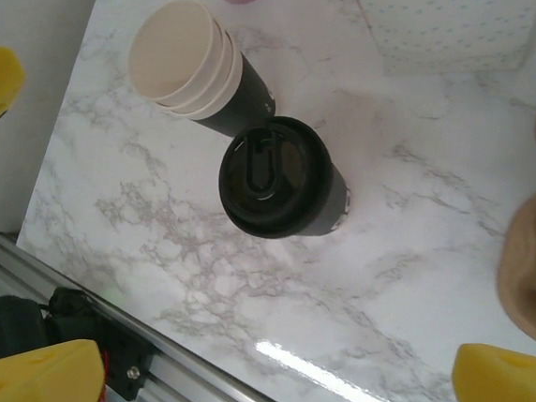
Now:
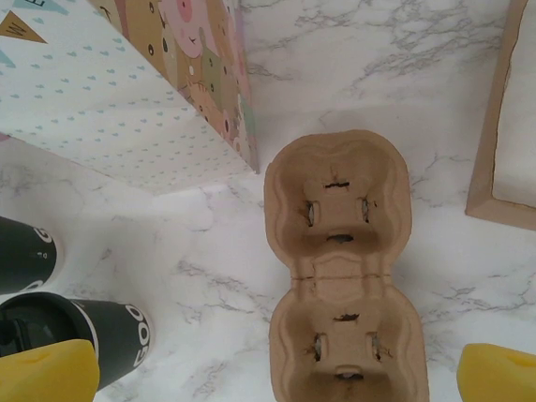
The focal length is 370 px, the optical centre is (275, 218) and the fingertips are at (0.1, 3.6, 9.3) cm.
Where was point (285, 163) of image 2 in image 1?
out of view
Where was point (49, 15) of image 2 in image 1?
out of view
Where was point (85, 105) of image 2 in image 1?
out of view
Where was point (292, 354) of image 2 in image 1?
[533, 253]
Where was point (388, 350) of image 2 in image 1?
out of view
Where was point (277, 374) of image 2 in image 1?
[509, 267]
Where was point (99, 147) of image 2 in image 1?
out of view
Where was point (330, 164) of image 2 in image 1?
out of view
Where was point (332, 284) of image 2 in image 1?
out of view
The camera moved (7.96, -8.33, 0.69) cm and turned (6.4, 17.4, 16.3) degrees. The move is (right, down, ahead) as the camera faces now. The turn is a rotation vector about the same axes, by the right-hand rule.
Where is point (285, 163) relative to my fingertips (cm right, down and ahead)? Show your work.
In image 1: out of view, so can't triangulate
Depth by eye: about 28.6 cm
Right of the camera = (x - centre x) * depth / focal length = (285 - 275) * 28.6 / 370 = 0.8 cm
Down from the camera = (y - centre y) * depth / focal length = (163 - 218) * 28.6 / 370 = -4.3 cm
Offset = (right, down, depth) - fingertips = (0.8, -4.3, 28.6) - (0.1, 3.6, 9.3) = (0.7, -7.9, 19.3) cm
Between the fingers? no
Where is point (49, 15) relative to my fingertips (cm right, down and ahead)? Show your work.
In image 1: out of view, so can't triangulate
Depth by eye: about 13.4 cm
Right of the camera: about -8.3 cm
Down from the camera: about -7.5 cm
Offset = (right, down, depth) - fingertips = (-8.3, -7.5, 13.4) - (0.1, 3.6, 9.3) = (-8.4, -11.1, 4.1) cm
Between the fingers? no
